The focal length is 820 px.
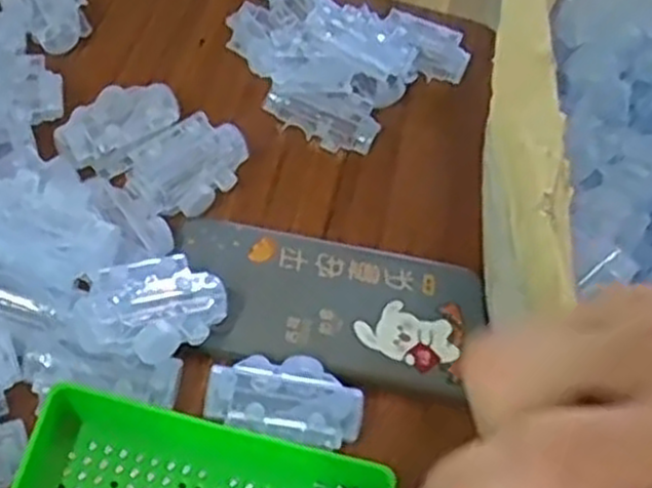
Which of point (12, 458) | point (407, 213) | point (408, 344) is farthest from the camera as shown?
point (407, 213)

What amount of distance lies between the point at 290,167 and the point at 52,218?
6.38 inches

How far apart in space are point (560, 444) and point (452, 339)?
0.785 ft

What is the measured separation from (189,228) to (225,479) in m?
0.139

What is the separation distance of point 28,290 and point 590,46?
349 mm

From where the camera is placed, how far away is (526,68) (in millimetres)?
403

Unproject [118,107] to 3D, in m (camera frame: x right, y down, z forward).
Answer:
(-0.117, -0.077, 0.452)

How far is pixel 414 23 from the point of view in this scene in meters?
0.555

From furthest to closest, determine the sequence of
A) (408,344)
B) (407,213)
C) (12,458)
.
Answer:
(407,213) > (408,344) > (12,458)

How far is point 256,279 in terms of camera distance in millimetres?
418

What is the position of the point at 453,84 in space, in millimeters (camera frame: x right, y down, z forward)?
(81, -104, 546)

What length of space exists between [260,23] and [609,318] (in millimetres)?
366

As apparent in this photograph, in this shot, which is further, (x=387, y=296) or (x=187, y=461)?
(x=387, y=296)

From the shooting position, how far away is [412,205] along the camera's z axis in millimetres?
491

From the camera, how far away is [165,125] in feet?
1.470

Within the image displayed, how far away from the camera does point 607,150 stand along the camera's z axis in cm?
49.3

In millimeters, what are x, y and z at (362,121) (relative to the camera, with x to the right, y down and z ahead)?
(21, -73, 496)

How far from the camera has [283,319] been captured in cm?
40.9

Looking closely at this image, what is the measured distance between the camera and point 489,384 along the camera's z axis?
0.682ft

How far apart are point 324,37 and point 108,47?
13.6cm

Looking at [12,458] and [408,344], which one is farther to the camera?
[408,344]

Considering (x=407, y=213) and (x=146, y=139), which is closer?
(x=146, y=139)

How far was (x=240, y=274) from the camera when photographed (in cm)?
41.9
